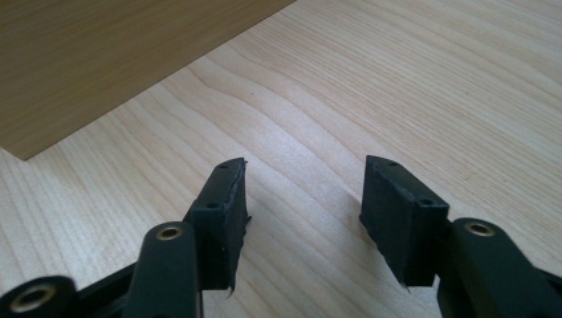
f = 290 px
The estimated depth of point (379, 51) from the camera is 157 mm.
Looking through the camera, point (521, 151) is about 122 mm away.
For point (248, 41) versus point (366, 210), closer to the camera is point (366, 210).
